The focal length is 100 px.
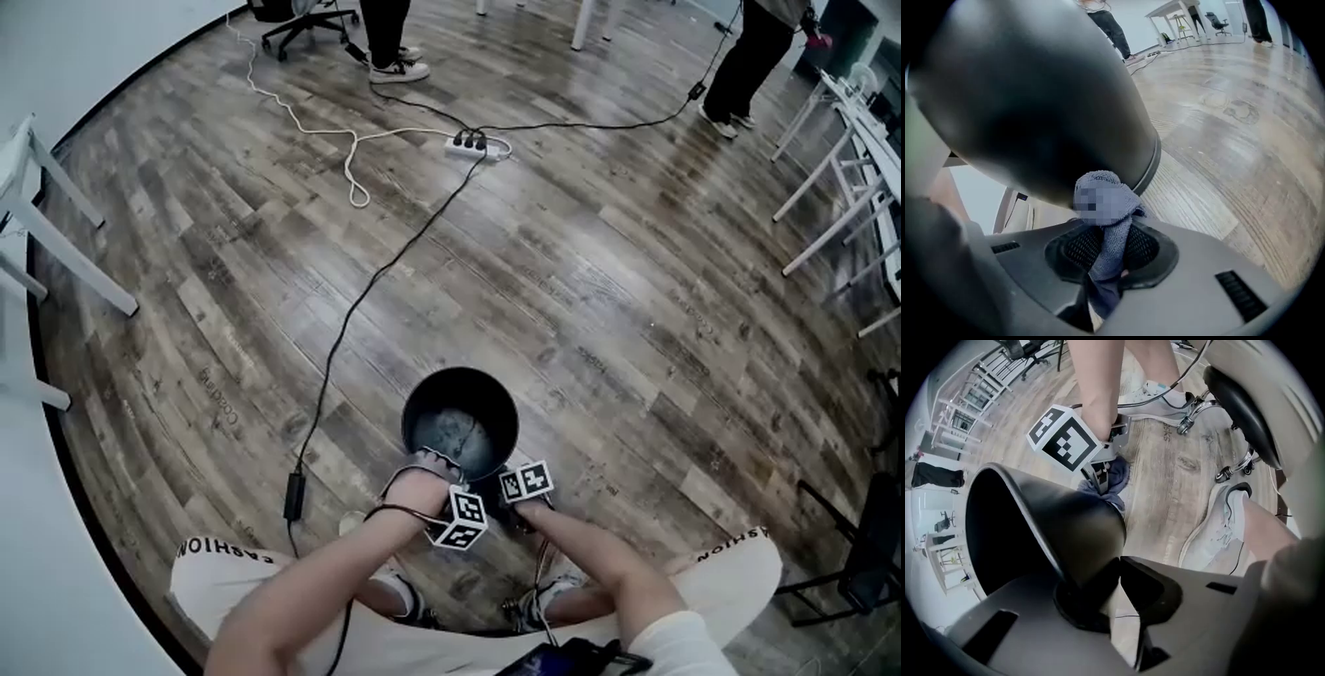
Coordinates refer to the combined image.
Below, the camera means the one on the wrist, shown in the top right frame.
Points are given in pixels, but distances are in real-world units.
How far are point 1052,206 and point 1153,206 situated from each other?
0.244 metres

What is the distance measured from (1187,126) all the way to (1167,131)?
1.27 inches

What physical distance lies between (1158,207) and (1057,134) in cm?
11.5

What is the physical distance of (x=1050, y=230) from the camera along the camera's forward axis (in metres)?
0.062

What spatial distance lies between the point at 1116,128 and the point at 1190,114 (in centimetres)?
15.0

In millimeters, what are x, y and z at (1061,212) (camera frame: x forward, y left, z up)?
(193, 115, -102)

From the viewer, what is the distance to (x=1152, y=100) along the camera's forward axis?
211mm

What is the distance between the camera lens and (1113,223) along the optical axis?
0.078 meters

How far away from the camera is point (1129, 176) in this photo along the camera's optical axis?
103 mm

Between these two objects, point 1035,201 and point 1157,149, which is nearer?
point 1157,149

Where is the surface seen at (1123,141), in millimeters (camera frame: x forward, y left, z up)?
(85, -8, 22)

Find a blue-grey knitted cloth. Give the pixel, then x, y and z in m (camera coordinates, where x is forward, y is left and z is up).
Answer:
[1114,253], at (0.080, 0.000, -0.086)

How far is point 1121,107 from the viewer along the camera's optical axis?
74 mm

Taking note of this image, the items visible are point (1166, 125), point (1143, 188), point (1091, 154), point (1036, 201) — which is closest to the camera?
point (1091, 154)

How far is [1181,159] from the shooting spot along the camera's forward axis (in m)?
0.110

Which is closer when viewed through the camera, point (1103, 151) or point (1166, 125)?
point (1103, 151)

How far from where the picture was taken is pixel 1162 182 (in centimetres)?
11.0

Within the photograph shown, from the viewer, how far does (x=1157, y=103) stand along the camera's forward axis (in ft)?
0.637
